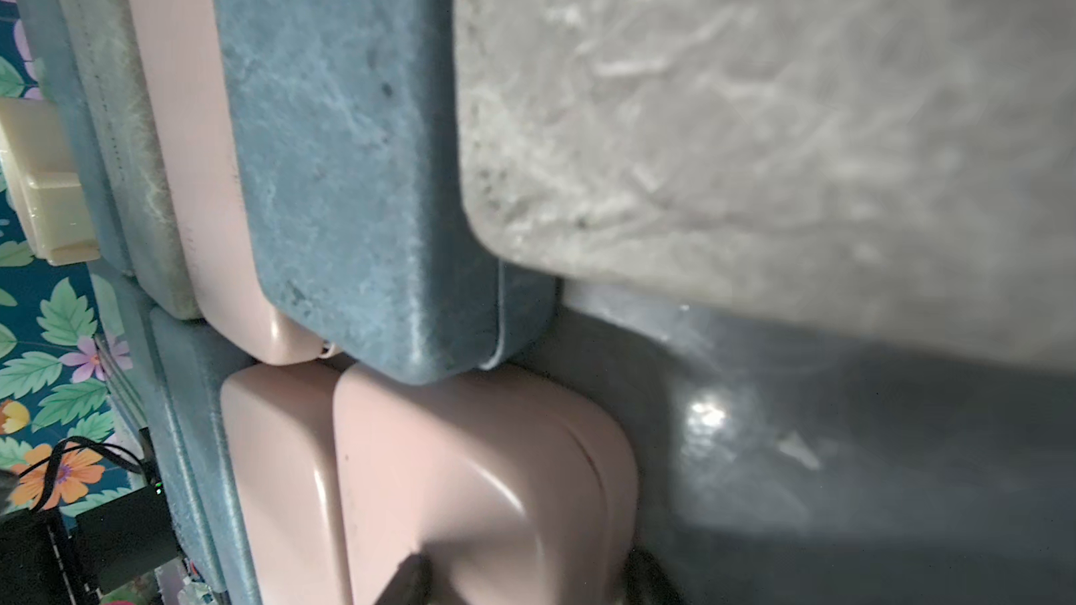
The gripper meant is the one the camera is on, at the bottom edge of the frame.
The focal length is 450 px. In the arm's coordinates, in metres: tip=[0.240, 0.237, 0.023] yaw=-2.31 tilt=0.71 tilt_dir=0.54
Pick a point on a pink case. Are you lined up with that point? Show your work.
Pink case: pixel (489, 476)
Where the gripper would land if lowered straight down: (512, 581)
Gap right in the picture: about 0.003 m
Gap up in the picture: about 0.031 m
Picture right, in the arm's axes = (cos(yaw), sin(yaw)) = (cos(-2.31), sin(-2.31)) = (-0.674, -0.739)
Picture up, in the arm's axes = (-sin(yaw), cos(yaw)) = (0.739, -0.674)
Move = gap right * picture right + gap up * picture up = 0.003 * (-0.674, -0.739) + 0.031 * (0.739, -0.674) = (0.021, -0.023) m
New position = tip + move = (0.240, 0.237) + (0.021, -0.023) = (0.261, 0.214) m
Distance to move = sqrt(0.021^2 + (-0.023)^2) = 0.031 m
Lined up (within 0.02 m)? 0.031 >= 0.02, so no
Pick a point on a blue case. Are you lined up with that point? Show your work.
Blue case: pixel (333, 9)
Where the gripper would land if lowered straight down: (512, 581)
Gap right in the picture: about -0.017 m
Gap up in the picture: about 0.098 m
Picture right, in the arm's axes = (cos(yaw), sin(yaw)) = (cos(-2.31), sin(-2.31)) = (-0.674, -0.739)
Picture up, in the arm's axes = (-sin(yaw), cos(yaw)) = (0.739, -0.674)
Move = gap right * picture right + gap up * picture up = -0.017 * (-0.674, -0.739) + 0.098 * (0.739, -0.674) = (0.084, -0.053) m
New position = tip + move = (0.240, 0.237) + (0.084, -0.053) = (0.324, 0.184) m
Distance to move = sqrt(0.084^2 + (-0.053)^2) = 0.099 m
Lined up (within 0.02 m)? 0.099 >= 0.02, so no
